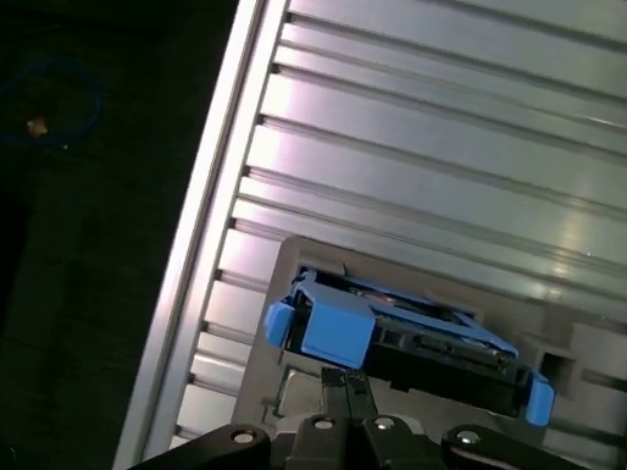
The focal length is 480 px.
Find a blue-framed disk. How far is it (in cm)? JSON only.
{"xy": [414, 342], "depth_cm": 19.9}
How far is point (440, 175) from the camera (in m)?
0.353
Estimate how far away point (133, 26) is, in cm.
119.2
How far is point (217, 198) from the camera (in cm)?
35.9
